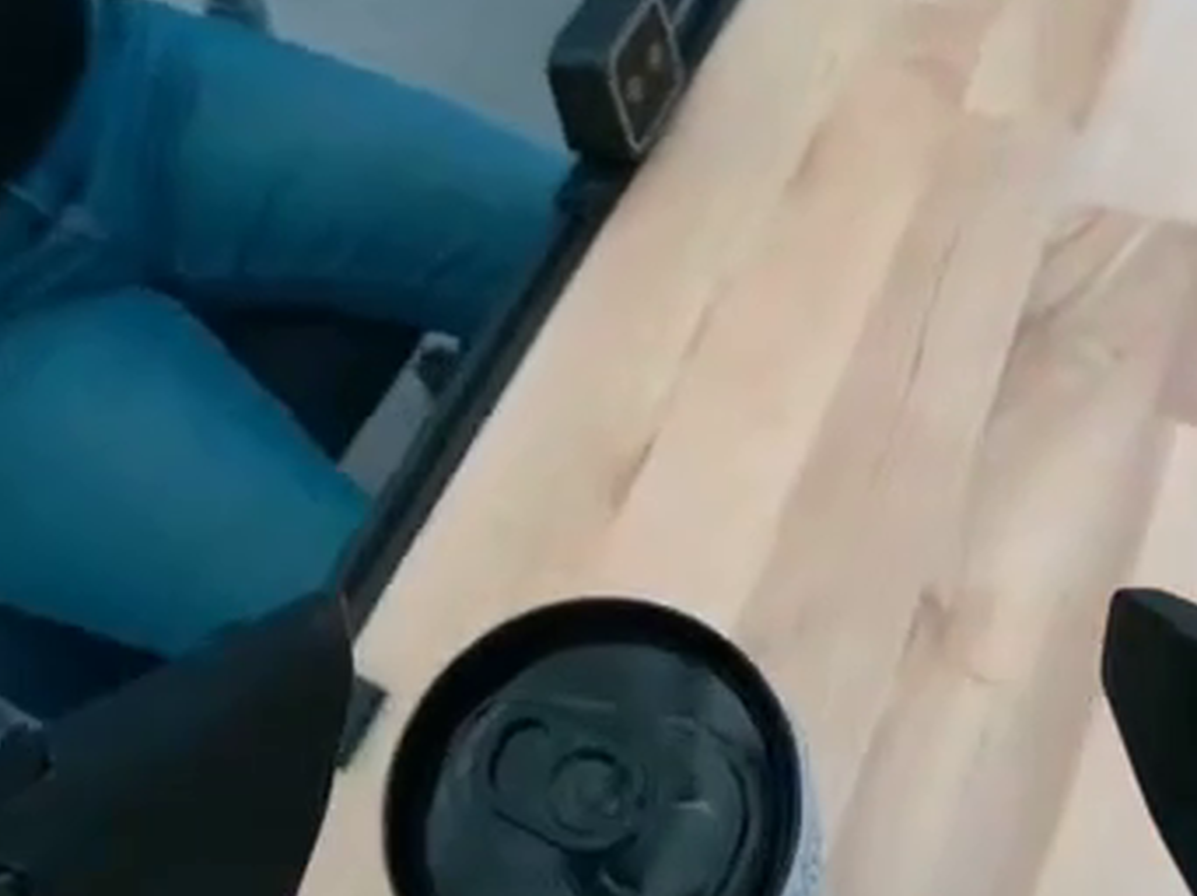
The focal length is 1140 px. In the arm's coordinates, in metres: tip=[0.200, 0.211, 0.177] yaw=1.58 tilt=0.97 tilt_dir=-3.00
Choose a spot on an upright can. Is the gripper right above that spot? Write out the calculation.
Upright can: pixel (589, 820)
Going straight down, the gripper lands at: (777, 772)
Gap right in the picture ~ -0.023 m
Gap up in the picture ~ -0.006 m
Picture right, in the arm's axes = (cos(yaw), sin(yaw)) = (cos(1.58), sin(1.58)) = (-0.009, 1.000)
Picture up, in the arm's axes = (-sin(yaw), cos(yaw)) = (-1.000, -0.009)
Move = gap right * picture right + gap up * picture up = -0.023 * (-0.009, 1.000) + (-0.006) * (-1.000, -0.009) = (0.006, -0.023) m
Goal = tip + move = (0.200, 0.211) + (0.006, -0.023) = (0.206, 0.188) m
Length of the move = sqrt(0.006**2 + (-0.023)**2) = 0.024 m
Lined up (within 0.02 m)? 0.024 >= 0.02, so no
